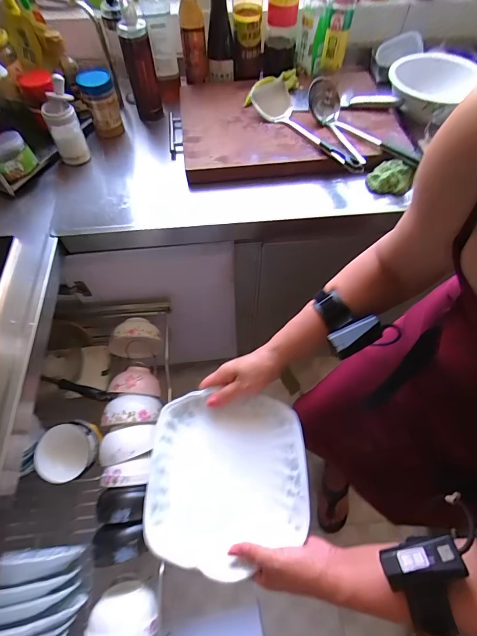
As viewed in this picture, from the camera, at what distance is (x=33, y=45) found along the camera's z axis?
775mm

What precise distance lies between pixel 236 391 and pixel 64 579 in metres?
0.463

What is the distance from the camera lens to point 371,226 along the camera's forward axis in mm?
733

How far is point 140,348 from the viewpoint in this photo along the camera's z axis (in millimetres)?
987

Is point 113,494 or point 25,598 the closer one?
point 25,598

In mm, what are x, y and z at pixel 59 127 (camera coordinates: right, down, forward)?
(-362, -384, 703)

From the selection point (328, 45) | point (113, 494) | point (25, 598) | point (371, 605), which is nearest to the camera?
point (371, 605)

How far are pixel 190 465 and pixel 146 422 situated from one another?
1.019ft

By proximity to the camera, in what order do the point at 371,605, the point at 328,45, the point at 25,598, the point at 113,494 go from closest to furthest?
the point at 371,605, the point at 25,598, the point at 113,494, the point at 328,45

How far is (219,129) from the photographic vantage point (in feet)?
2.509

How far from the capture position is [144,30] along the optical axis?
73.0cm

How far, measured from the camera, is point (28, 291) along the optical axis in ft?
2.554

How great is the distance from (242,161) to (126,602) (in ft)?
2.810

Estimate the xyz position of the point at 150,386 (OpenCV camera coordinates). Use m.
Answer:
(-0.203, 0.157, 0.802)

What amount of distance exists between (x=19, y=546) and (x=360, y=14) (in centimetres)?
141.6

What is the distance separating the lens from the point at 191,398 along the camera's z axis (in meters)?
0.491

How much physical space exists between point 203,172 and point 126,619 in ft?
2.735

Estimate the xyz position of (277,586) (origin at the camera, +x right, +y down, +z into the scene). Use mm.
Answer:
(43, 292, 379)

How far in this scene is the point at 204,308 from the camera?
2.952 ft

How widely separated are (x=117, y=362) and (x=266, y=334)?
40.9cm

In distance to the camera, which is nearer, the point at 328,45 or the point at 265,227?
the point at 265,227

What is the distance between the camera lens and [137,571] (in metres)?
0.661

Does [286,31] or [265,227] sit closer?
[265,227]
